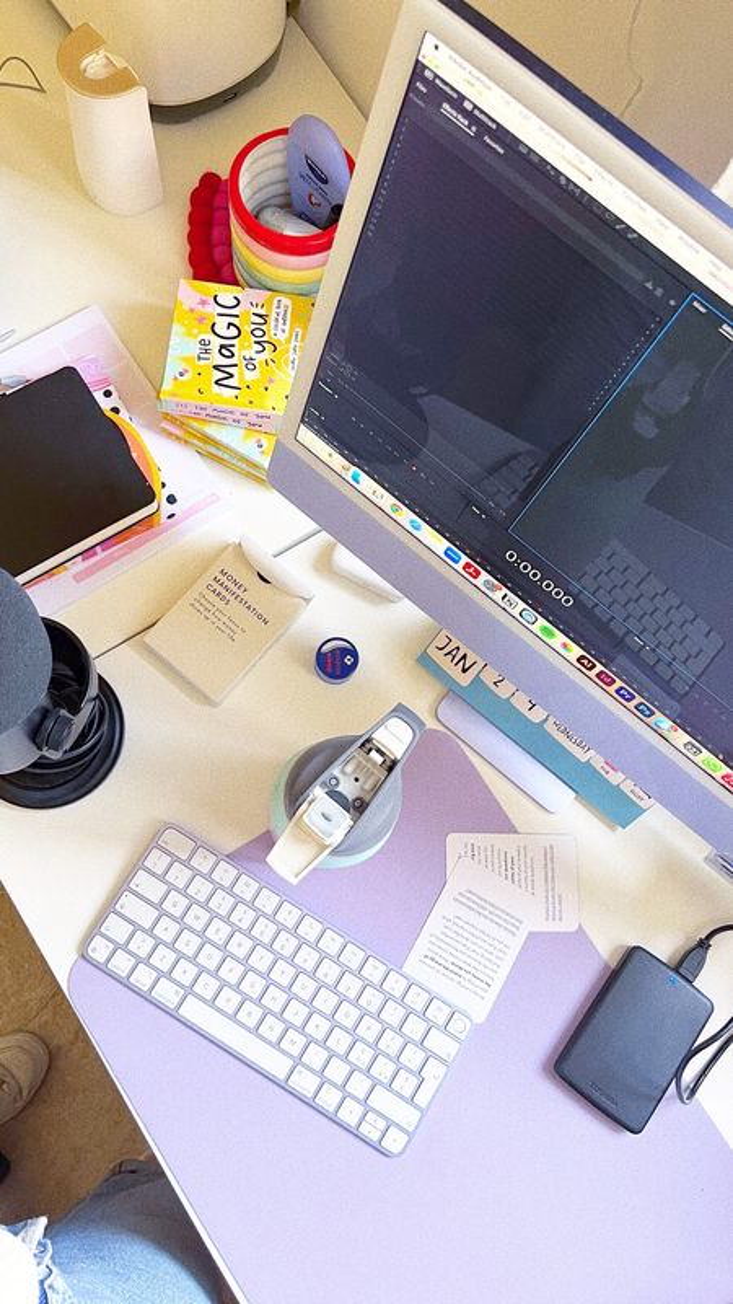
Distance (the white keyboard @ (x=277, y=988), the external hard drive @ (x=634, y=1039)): 0.9 feet
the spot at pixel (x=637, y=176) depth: 3.1 feet
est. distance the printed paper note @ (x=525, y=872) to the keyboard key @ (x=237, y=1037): 0.8 feet
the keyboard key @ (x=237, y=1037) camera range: 4.3 feet
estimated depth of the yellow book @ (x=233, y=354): 4.7 feet
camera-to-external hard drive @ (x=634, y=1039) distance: 4.4 feet
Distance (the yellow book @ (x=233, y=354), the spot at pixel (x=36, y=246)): 0.7 feet
